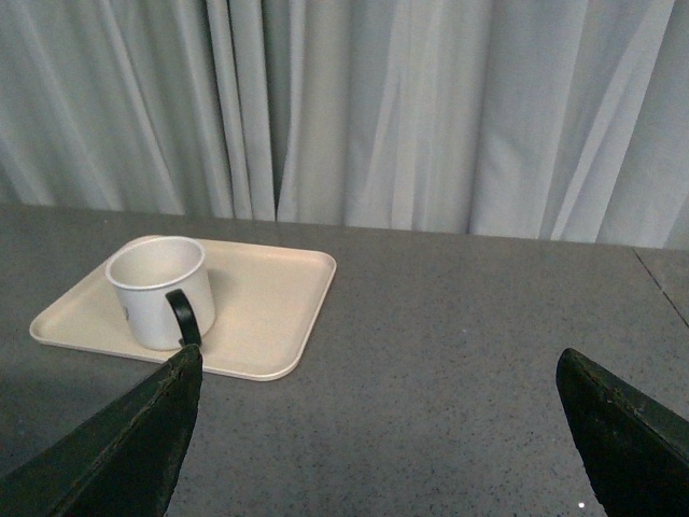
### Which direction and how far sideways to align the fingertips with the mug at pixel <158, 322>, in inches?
left 7.5

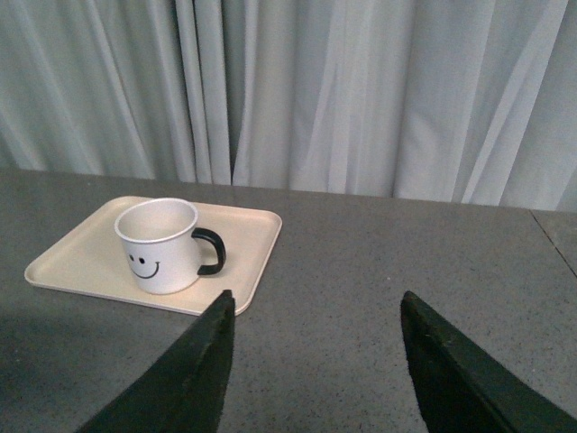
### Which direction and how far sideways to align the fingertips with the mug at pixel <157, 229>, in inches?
left 7.2

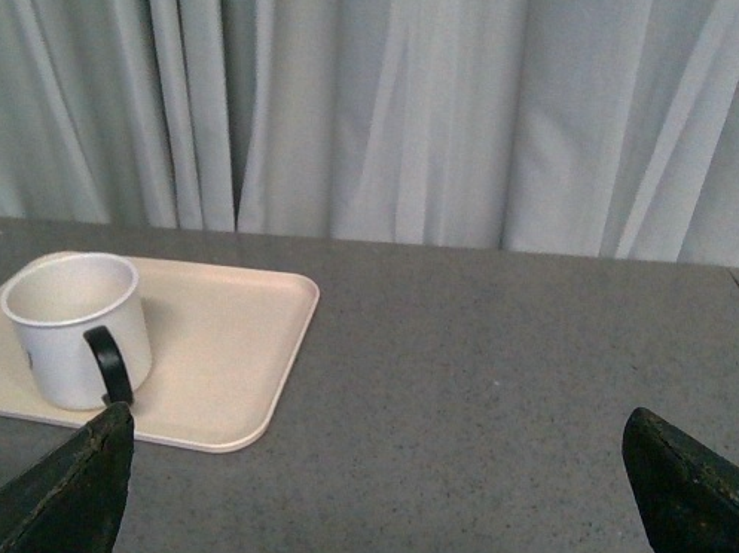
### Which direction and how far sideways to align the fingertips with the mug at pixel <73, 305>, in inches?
left 8.3

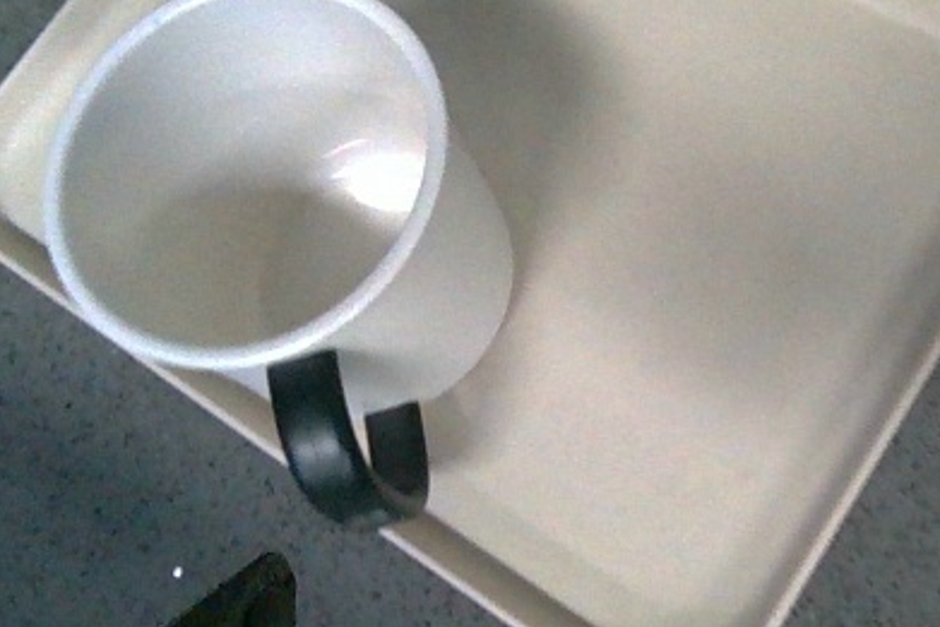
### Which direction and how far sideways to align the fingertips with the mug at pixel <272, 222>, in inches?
left 4.5

